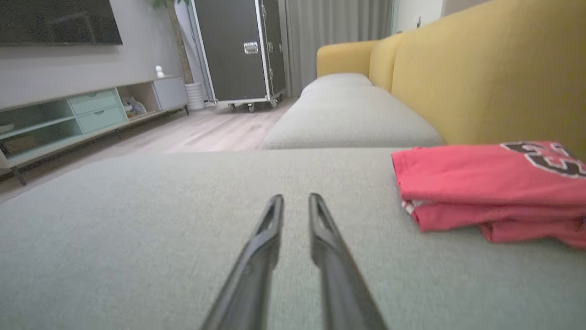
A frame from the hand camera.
Query: hey which is further back, the surface at column 371, row 16 or the surface at column 64, row 71
Reply in plain English.
Result: Farther: the surface at column 371, row 16
Query: hey which is further back, the surface at column 453, row 140 or the surface at column 370, row 50
Reply in plain English.
Result: Farther: the surface at column 370, row 50
Query: hey which is further back, the surface at column 274, row 113 or the surface at column 415, row 35
Reply in plain English.
Result: Farther: the surface at column 274, row 113
Query: Tell me the distance from the camera to the surface at column 313, row 68. Reply in plain English.
Result: 11.0ft or so.
